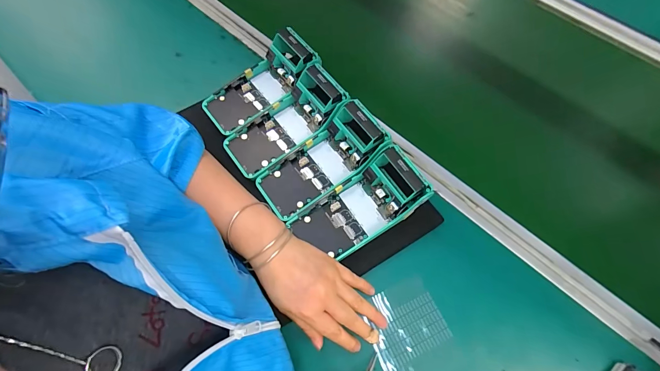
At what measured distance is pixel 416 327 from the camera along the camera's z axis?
379 mm

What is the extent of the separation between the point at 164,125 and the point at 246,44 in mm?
276

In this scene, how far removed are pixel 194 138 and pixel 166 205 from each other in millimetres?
115

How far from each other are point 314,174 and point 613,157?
532 mm

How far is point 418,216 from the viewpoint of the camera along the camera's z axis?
1.398ft

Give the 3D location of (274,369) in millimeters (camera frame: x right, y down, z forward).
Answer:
(-52, 173, 295)

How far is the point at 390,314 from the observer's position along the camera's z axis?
0.39 meters

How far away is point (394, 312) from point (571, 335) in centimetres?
20.9

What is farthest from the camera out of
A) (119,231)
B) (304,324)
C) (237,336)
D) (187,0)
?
(187,0)

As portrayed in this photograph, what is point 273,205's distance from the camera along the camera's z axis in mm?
405

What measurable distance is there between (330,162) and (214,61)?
292 millimetres

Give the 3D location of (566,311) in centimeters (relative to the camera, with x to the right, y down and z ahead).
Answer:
(28.9, 15.5, 38.5)

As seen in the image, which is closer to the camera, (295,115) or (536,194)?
(295,115)

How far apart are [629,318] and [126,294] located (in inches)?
21.10

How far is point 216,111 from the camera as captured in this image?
46.2 centimetres

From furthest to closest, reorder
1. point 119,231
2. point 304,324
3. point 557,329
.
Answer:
1. point 557,329
2. point 304,324
3. point 119,231

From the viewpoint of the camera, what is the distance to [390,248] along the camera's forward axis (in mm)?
416

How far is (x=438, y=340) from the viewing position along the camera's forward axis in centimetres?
37.3

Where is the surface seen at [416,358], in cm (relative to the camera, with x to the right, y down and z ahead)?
(10.1, 20.2, 36.5)

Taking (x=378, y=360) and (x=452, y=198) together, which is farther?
(x=452, y=198)

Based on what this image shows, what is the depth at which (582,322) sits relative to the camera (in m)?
0.38

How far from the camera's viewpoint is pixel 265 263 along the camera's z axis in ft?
1.11

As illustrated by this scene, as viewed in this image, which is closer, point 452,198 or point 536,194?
point 452,198
